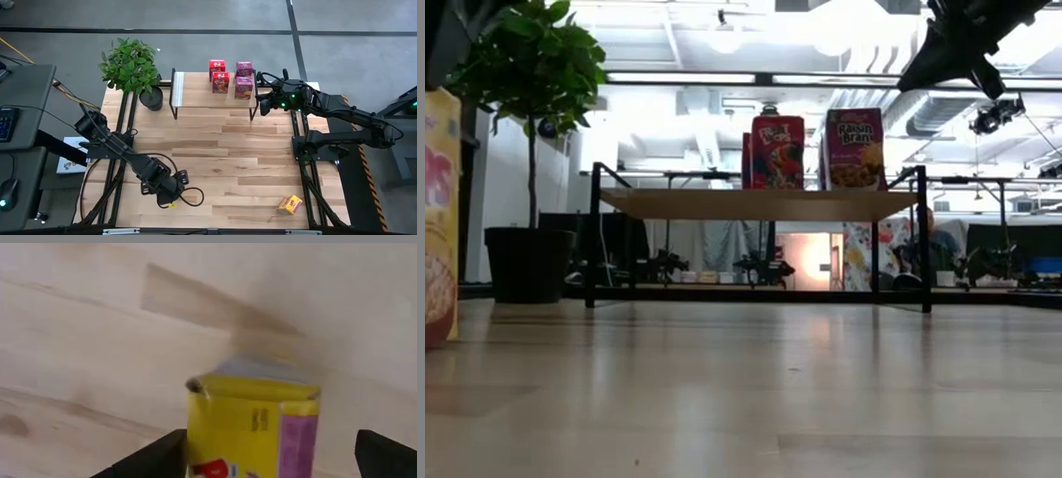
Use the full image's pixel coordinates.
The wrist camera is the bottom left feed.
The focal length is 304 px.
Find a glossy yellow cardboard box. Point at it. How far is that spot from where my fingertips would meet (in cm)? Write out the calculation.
Where the fingertips would meet: pixel (277, 444), depth ≈ 11.0 cm
Glossy yellow cardboard box: pixel (249, 468), depth ≈ 9.1 cm
Ahead = object depth - fingertip depth = 9.1 - 11.0 = -1.9 cm
Right of the fingertips ≈ -1.0 cm
Down from the fingertips ≈ 0.4 cm
Straight-line distance = sqrt(ahead^2 + right^2 + down^2) = sqrt((-1.9)^2 + (-1.0)^2 + 0.4^2) = 2.2 cm
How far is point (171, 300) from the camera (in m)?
0.214
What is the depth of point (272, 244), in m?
0.199
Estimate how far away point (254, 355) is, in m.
0.216
